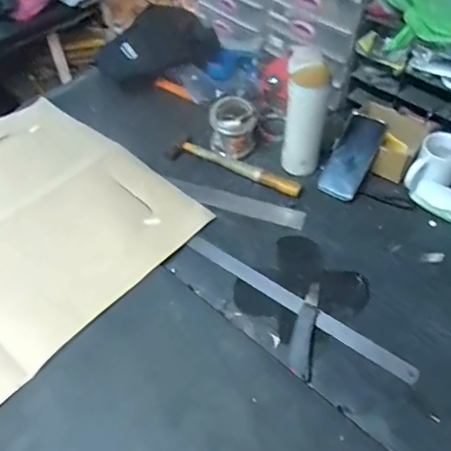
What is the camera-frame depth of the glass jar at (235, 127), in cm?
97.1
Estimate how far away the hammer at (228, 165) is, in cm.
96.5
